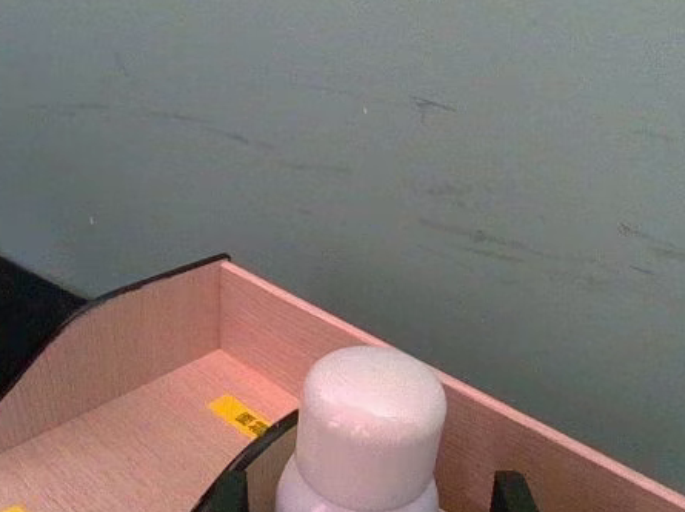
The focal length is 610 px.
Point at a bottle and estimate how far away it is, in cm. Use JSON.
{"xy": [357, 497], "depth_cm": 14.1}
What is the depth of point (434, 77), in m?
0.291
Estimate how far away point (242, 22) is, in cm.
33.8
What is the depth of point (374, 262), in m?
0.353
